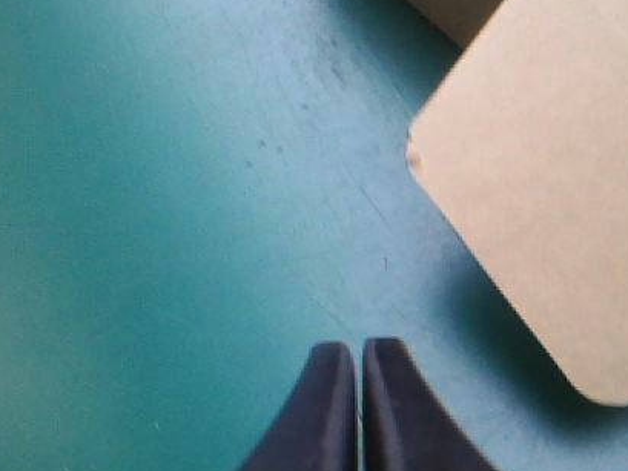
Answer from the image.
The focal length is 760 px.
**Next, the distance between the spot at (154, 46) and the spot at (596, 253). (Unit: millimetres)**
282 millimetres.

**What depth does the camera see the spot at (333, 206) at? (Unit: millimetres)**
367 millimetres.

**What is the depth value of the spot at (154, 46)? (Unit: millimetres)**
435 millimetres.

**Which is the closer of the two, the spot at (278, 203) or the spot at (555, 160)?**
The spot at (555, 160).

